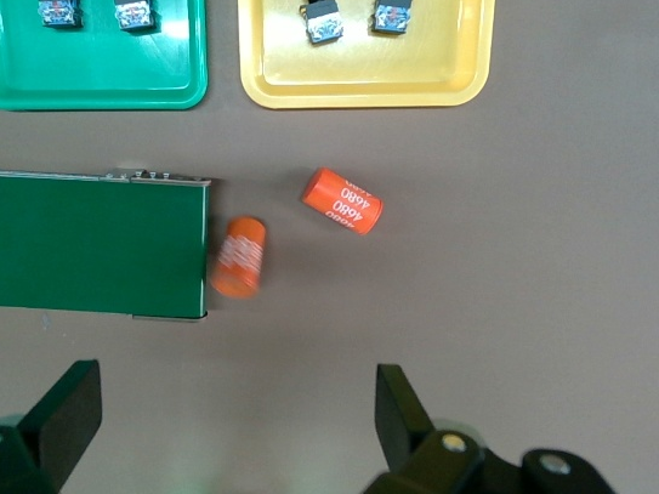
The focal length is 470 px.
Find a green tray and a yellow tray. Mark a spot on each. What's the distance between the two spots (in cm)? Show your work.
Green tray: at (83, 69), depth ≈ 52.8 cm
Yellow tray: at (368, 75), depth ≈ 52.8 cm
Offset in the image plane ≈ 32.2 cm
Depth offset = 52.8 - 52.8 = 0.0 cm
Total distance = sqrt(offset in the image plane^2 + depth offset^2) = sqrt(32.2^2 + 0.0^2) = 32.2 cm
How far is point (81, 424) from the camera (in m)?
0.135
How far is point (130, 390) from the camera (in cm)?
61.8
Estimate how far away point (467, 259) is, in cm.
57.2
